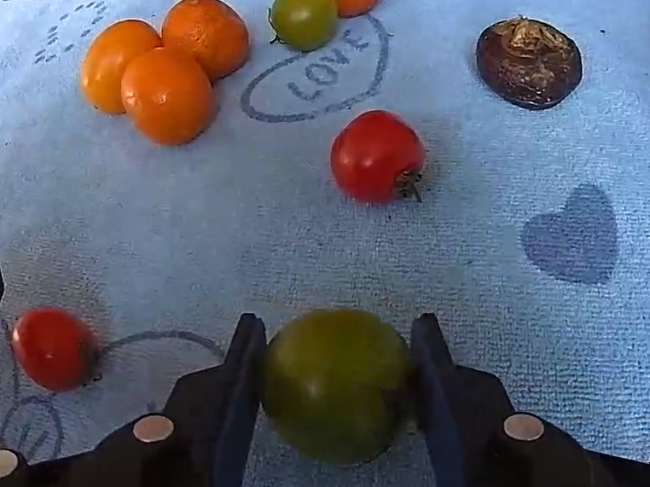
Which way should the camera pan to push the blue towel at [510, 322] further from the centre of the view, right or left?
left
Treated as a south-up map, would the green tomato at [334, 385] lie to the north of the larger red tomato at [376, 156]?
yes
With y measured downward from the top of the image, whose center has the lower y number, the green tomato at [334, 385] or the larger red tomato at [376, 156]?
the larger red tomato
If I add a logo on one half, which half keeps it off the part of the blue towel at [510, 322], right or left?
left
